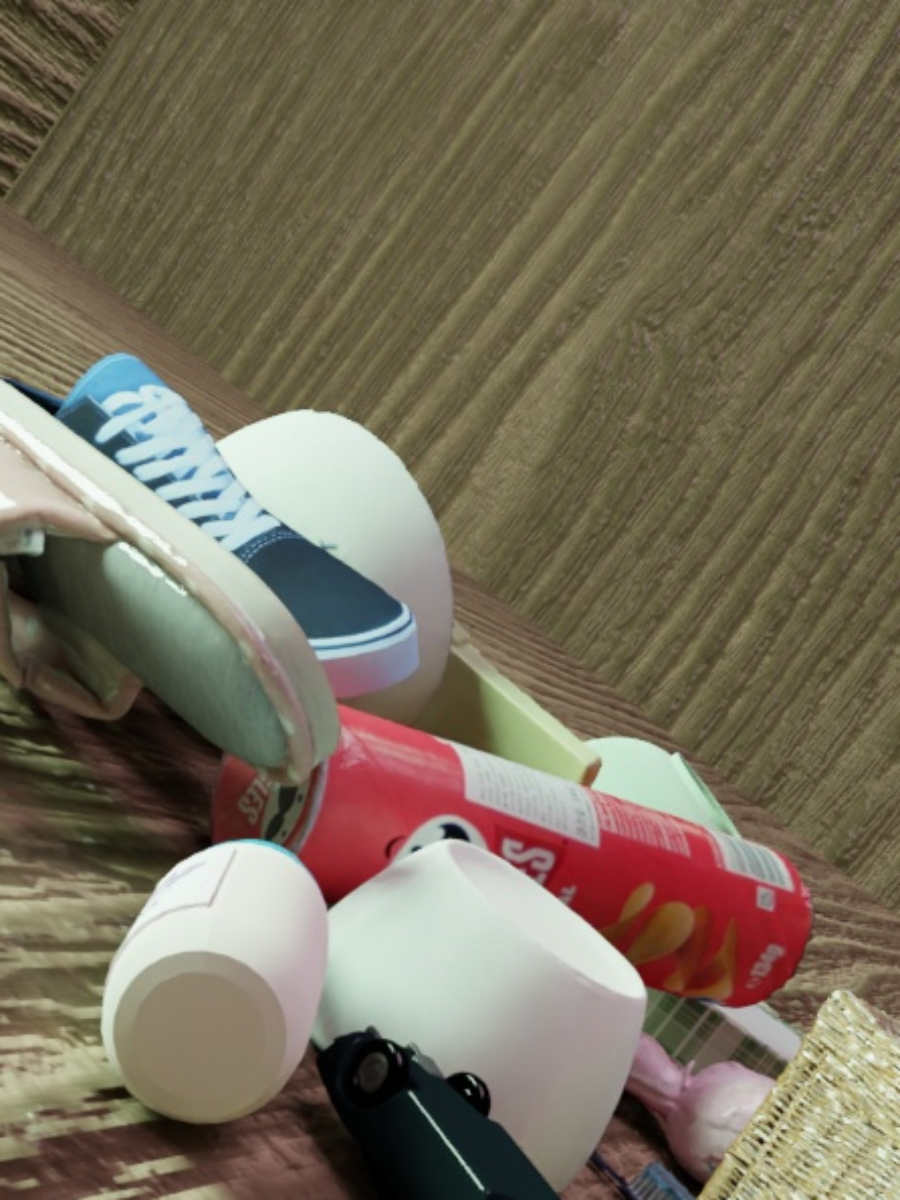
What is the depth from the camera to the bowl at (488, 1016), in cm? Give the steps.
Opposite edges: (328, 909), (623, 1089)
Actual size across the line of sight ≈ 10.9 cm
Size in the image = √((623 − 328)² + (1089 − 909)²) = 346 px
Focal length ≈ 1850 px
Distance = focal length × actual size / size in the image = 1850 × 10.9 / 346 = 58.3 cm
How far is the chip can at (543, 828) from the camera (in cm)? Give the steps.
Opposite edges: (222, 766), (806, 950)
Actual size across the line of sight ≈ 22.7 cm
Size in the image = √((806 − 222)² + (950 − 766)²) = 612 px
Distance = focal length × actual size / size in the image = 1850 × 22.7 / 612 = 68.6 cm
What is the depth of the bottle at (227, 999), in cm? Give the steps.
Opposite edges: (216, 844), (216, 1124)
Actual size across the line of sight ≈ 7.5 cm
Size in the image = 1124 − 844 = 280 px
Distance = focal length × actual size / size in the image = 1850 × 7.5 / 280 = 49.6 cm
